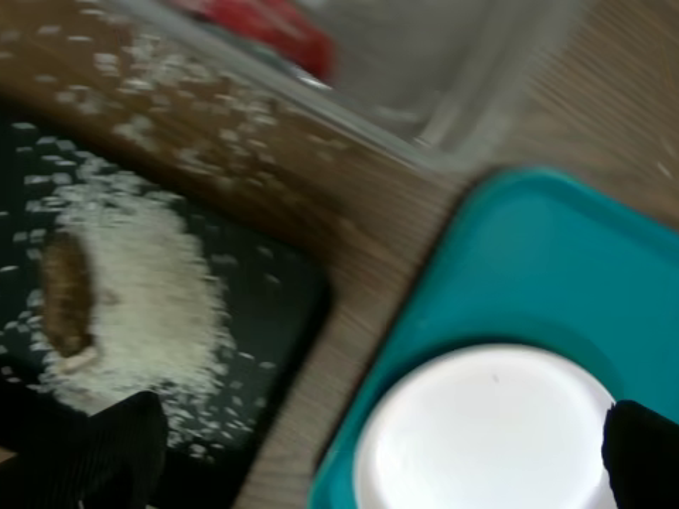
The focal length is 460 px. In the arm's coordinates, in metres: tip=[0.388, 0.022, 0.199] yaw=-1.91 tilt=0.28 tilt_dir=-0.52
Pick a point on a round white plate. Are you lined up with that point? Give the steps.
Round white plate: at (481, 437)
Where the gripper would land: (369, 252)
Gap right in the image ~ 0.079 m
Gap up in the image ~ -0.130 m
Image right, in the arm's axes = (cos(yaw), sin(yaw)) = (cos(-1.91), sin(-1.91)) = (-0.333, -0.943)
Image up, in the arm's axes = (-sin(yaw), cos(yaw)) = (0.943, -0.333)
Move = gap right * image right + gap up * image up = 0.079 * (-0.333, -0.943) + (-0.130) * (0.943, -0.333) = (-0.149, -0.031) m
Target = tip + move = (0.388, 0.022) + (-0.149, -0.031) = (0.239, -0.009) m
Distance to move = sqrt((-0.149)**2 + (-0.031)**2) = 0.152 m
Lined up (within 0.02 m)? 0.152 >= 0.02, so no
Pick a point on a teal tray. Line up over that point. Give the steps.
Teal tray: at (560, 275)
Where the gripper would land: (369, 252)
Gap right in the image ~ 0.127 m
Gap up in the image ~ -0.014 m
Image right, in the arm's axes = (cos(yaw), sin(yaw)) = (cos(-1.91), sin(-1.91)) = (-0.333, -0.943)
Image up, in the arm's axes = (-sin(yaw), cos(yaw)) = (0.943, -0.333)
Move = gap right * image right + gap up * image up = 0.127 * (-0.333, -0.943) + (-0.014) * (0.943, -0.333) = (-0.055, -0.115) m
Target = tip + move = (0.388, 0.022) + (-0.055, -0.115) = (0.333, -0.093) m
Distance to move = sqrt((-0.055)**2 + (-0.115)**2) = 0.127 m
Lined up to begin with (within 0.02 m)? 0.127 >= 0.02, so no
